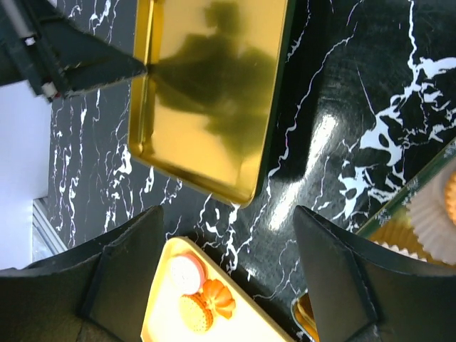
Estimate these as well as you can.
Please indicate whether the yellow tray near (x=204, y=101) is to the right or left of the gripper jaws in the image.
left

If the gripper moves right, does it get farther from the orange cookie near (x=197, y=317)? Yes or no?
Yes

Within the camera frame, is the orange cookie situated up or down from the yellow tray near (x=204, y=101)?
down

